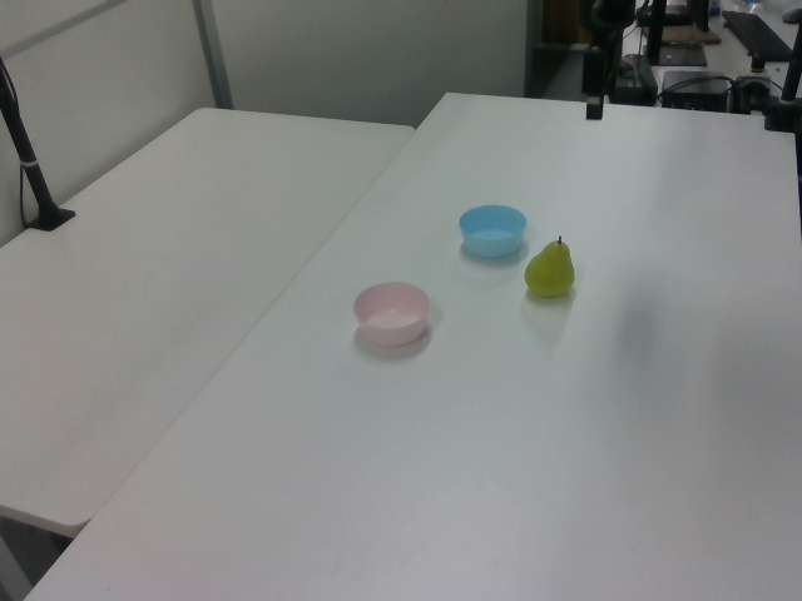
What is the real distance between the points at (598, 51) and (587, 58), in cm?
1.6
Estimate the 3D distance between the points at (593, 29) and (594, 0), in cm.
3.6
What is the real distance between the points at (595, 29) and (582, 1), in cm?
4.0
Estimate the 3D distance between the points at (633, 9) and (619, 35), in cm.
9.3
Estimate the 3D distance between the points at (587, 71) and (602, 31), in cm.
5.4
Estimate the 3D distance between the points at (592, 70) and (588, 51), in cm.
2.4
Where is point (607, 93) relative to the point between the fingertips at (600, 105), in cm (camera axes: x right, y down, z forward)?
1.7, -2.6, 3.0
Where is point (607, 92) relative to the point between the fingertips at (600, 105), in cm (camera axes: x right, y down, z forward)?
1.7, -2.8, 2.9
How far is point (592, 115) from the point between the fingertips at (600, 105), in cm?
5.6
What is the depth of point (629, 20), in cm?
98.4
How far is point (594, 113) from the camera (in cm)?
103.5
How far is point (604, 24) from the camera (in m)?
0.981
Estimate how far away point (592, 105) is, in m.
1.029
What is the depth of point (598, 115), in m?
1.034
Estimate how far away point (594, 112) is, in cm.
103.4
